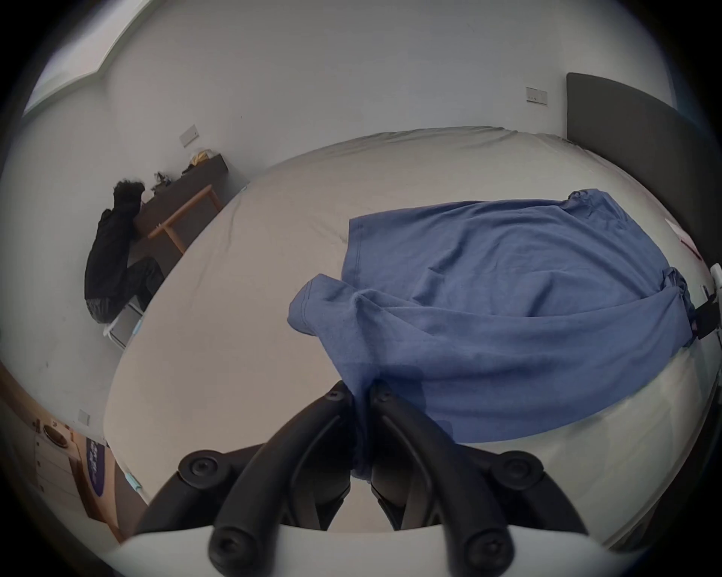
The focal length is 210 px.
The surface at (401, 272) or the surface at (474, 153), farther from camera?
The surface at (474, 153).

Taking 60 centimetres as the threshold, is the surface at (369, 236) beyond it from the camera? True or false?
False.

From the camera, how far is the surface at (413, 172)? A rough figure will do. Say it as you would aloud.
Fifty centimetres.

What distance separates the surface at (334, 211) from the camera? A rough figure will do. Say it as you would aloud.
Forty-four centimetres.

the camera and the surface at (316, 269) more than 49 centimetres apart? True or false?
False.

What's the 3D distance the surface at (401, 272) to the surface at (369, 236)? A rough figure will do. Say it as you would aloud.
Ten centimetres.

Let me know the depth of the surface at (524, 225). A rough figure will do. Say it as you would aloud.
Twenty-six centimetres.

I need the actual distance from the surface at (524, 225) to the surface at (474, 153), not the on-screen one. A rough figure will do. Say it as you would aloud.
Forty-five centimetres.

